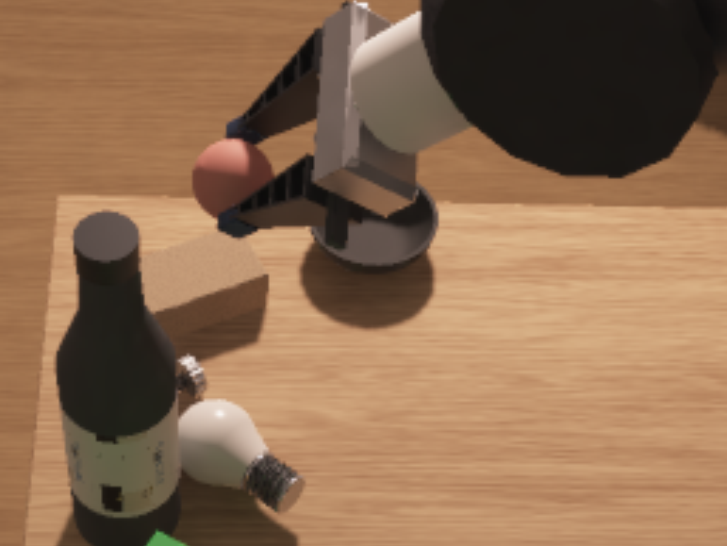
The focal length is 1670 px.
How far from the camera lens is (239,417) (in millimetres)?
923

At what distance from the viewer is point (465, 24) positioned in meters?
0.668

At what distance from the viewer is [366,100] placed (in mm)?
764

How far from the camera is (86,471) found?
2.800 ft

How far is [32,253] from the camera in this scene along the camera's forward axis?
1891 millimetres

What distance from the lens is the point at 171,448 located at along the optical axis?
860 mm
